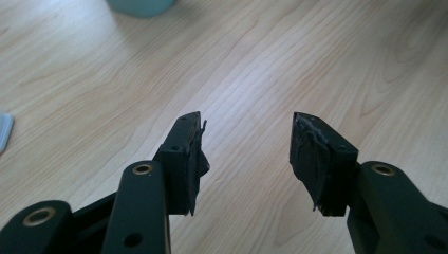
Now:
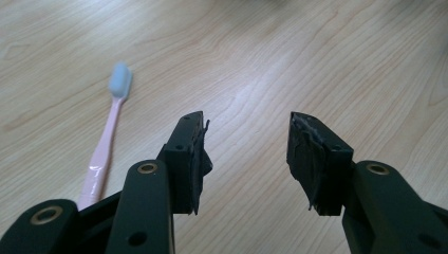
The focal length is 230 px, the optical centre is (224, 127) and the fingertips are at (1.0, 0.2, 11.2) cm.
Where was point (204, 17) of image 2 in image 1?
[104, 44]
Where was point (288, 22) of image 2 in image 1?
[201, 39]
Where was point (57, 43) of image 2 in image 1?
out of view
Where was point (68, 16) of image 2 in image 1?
out of view
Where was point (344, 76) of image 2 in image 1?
[264, 93]
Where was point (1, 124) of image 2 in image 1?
out of view
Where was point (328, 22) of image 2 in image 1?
[246, 33]
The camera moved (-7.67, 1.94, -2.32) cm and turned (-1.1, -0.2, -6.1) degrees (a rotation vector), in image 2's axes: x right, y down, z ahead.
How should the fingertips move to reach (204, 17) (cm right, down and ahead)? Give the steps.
Same point in image 1: (104, 44)
Lens distortion: small
Corrected for the turn = (104, 44) rotated by (1.1, 0.2, 6.1) degrees = (114, 27)
Disparity in x = 114 - 204 = -90 px
Pixels from centre = 114 - 224 = -110 px
Depth = (focal length * move right - pixels from centre * move ahead) / disparity = (230 * (-7.67) - (-110) * (-2.32)) / (-90) = (-1764.1 - 255.2) / (-90) = -2019.3 / (-90) = 22.4 cm
Right of the camera = (x - centre x) * depth / focal length = (204 - 224) * 22.4 / 230 = -1.9 cm
Down from the camera = (y - centre y) * depth / focal length = (17 - 127) * 22.4 / 230 = -10.7 cm
Offset = (right, down, depth) - fingertips = (-1.9, -10.7, 22.4) - (1.0, 0.2, 11.2) = (-2.9, -10.9, 11.2) cm
If I closed now, would that point be between the fingertips? no
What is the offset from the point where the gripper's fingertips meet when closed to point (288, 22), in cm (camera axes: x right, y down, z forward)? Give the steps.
Same point in image 1: (201, 39)
Lens distortion: small
Corrected for the turn = (201, 39) rotated by (1.1, 0.2, 6.1) degrees = (211, 32)
Disparity in x = 211 - 288 = -77 px
Pixels from centre = 211 - 224 = -13 px
Depth = (focal length * move right - pixels from centre * move ahead) / disparity = (230 * (-7.67) - (-13) * (-2.32)) / (-77) = (-1764.1 - 30.16) / (-77) = -1794.26 / (-77) = 23.3 cm
Right of the camera = (x - centre x) * depth / focal length = (288 - 224) * 23.3 / 230 = 6.5 cm
Down from the camera = (y - centre y) * depth / focal length = (22 - 127) * 23.3 / 230 = -10.6 cm
Offset = (right, down, depth) - fingertips = (6.5, -10.6, 23.3) - (1.0, 0.2, 11.2) = (5.5, -10.8, 12.1) cm
If I closed now, would that point be between the fingertips? no
